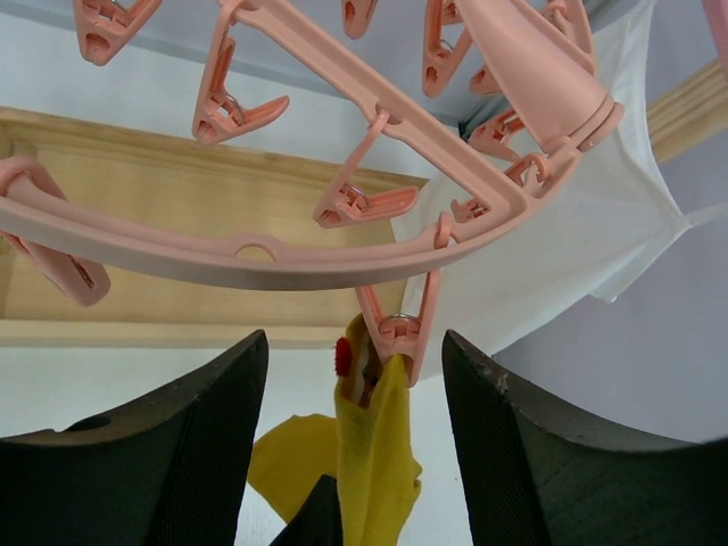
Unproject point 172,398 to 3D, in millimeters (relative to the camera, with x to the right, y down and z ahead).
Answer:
(-38, 24, 88)

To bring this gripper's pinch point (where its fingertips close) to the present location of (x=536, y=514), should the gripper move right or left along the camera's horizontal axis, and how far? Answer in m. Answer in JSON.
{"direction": "right", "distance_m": 0.031}

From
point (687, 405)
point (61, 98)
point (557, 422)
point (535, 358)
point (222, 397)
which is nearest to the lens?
point (557, 422)

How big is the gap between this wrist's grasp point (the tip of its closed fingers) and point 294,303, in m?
0.411

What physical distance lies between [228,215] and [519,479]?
0.528 metres

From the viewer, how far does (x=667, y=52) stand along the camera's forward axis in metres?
0.472

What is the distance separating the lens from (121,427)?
7.1cm

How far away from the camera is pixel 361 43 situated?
0.638 metres

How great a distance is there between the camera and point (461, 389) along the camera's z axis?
0.119 meters

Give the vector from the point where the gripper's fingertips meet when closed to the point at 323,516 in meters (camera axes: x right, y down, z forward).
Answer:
(-0.020, 0.121, 0.112)

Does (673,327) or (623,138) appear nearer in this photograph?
(623,138)

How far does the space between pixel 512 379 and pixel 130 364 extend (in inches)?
18.16

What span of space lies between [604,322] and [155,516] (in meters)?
0.574

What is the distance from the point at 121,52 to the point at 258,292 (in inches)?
14.45

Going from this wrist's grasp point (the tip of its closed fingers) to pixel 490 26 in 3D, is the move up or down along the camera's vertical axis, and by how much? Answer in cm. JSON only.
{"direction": "up", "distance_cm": 11.3}

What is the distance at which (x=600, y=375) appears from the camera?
0.538 meters

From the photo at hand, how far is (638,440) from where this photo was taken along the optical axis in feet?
0.207

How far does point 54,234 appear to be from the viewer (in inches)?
3.94

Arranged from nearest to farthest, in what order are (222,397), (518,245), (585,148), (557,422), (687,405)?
(557,422)
(222,397)
(585,148)
(518,245)
(687,405)

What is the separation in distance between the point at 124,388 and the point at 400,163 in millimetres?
490

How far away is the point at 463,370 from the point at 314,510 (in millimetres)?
198

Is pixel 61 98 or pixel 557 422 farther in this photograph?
pixel 61 98

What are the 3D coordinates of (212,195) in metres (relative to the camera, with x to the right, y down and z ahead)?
(-0.189, -0.102, 0.555)

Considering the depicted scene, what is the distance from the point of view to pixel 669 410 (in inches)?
18.10

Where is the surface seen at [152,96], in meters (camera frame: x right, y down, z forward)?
(-0.273, -0.234, 0.572)

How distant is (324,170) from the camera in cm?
58.0
